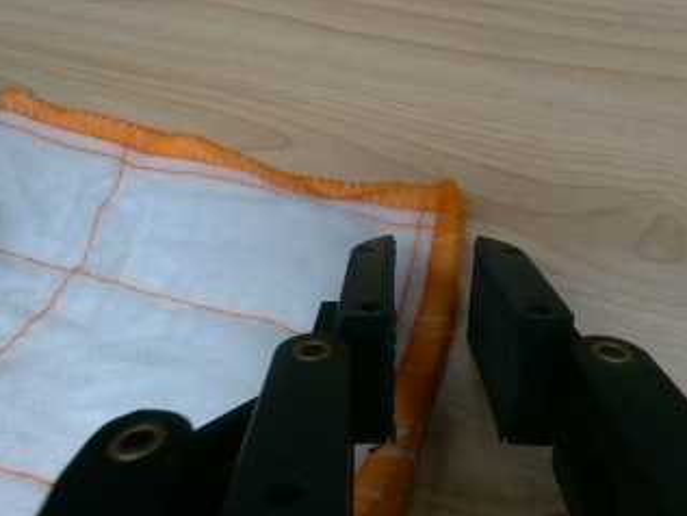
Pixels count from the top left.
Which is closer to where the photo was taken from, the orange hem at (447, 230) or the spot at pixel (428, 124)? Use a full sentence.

Of the orange hem at (447, 230) and the spot at pixel (428, 124), the shallower in depth is the orange hem at (447, 230).

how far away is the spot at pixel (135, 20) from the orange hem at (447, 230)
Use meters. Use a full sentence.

In the real scene, the orange hem at (447, 230) and the spot at pixel (135, 20) are separated by 0.152 metres, point to point.

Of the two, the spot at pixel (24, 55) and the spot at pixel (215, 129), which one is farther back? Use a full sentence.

Of the spot at pixel (24, 55) and the spot at pixel (215, 129), the more distant from the viewpoint is the spot at pixel (24, 55).

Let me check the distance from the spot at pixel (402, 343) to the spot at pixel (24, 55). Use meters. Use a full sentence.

A string stretched from the spot at pixel (402, 343) to the spot at pixel (24, 55) would measure 0.179 metres.

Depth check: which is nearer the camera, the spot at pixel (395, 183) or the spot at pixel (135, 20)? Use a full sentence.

Comparing the spot at pixel (395, 183) with the spot at pixel (135, 20), the nearer to the camera is the spot at pixel (395, 183).

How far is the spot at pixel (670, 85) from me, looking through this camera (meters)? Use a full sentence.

In camera coordinates, the spot at pixel (670, 85) has a depth of 0.130 metres.

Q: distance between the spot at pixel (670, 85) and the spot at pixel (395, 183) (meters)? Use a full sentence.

The vector from the spot at pixel (670, 85) to the spot at pixel (395, 183) has a length of 0.088 metres.

